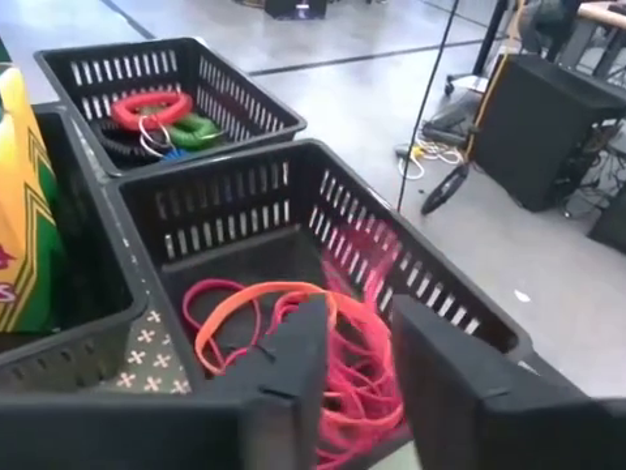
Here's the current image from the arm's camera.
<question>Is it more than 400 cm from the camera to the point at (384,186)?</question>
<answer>no</answer>
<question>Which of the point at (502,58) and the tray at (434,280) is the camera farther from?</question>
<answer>the point at (502,58)</answer>
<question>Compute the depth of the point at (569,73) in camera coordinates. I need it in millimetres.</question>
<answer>1972 mm</answer>
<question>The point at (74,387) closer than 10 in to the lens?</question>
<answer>yes</answer>
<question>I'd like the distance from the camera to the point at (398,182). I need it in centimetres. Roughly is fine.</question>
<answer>211 cm</answer>
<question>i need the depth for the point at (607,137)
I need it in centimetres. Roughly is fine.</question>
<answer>190 cm</answer>
